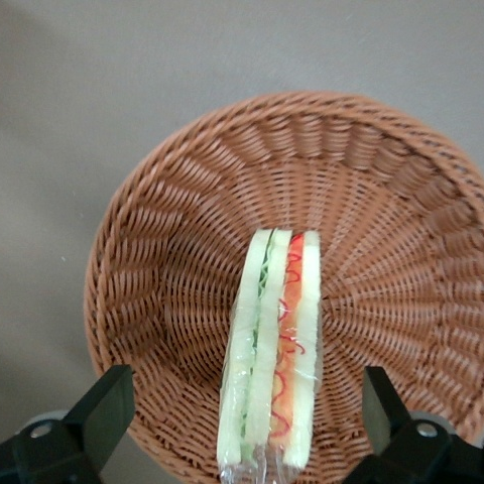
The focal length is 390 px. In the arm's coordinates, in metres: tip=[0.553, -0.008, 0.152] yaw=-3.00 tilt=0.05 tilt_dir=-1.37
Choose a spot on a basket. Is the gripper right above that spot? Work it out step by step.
Basket: pixel (409, 243)
Where the gripper would land: (259, 322)
Gap right in the image ≈ 0.110 m
Gap up in the image ≈ 0.039 m
Image right, in the arm's axes = (cos(yaw), sin(yaw)) = (cos(-3.00), sin(-3.00)) = (-0.990, -0.141)
Image up, in the arm's axes = (-sin(yaw), cos(yaw)) = (0.141, -0.990)
Move = gap right * image right + gap up * image up = 0.110 * (-0.990, -0.141) + 0.039 * (0.141, -0.990) = (-0.103, -0.054) m
Target = tip + move = (0.553, -0.008) + (-0.103, -0.054) = (0.450, -0.062) m
Length of the move = sqrt((-0.103)^2 + (-0.054)^2) = 0.116 m
Lined up (within 0.02 m)? 0.116 >= 0.02, so no
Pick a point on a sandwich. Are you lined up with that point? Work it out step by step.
Sandwich: pixel (271, 347)
Where the gripper would land: (259, 322)
Gap right in the image ≈ 0.007 m
Gap up in the image ≈ -0.012 m
Image right, in the arm's axes = (cos(yaw), sin(yaw)) = (cos(-3.00), sin(-3.00)) = (-0.990, -0.141)
Image up, in the arm's axes = (-sin(yaw), cos(yaw)) = (0.141, -0.990)
Move = gap right * image right + gap up * image up = 0.007 * (-0.990, -0.141) + (-0.012) * (0.141, -0.990) = (-0.009, 0.011) m
Target = tip + move = (0.553, -0.008) + (-0.009, 0.011) = (0.544, 0.003) m
Length of the move = sqrt((-0.009)^2 + 0.011^2) = 0.014 m
Lined up (within 0.02 m)? 0.014 < 0.02, so yes
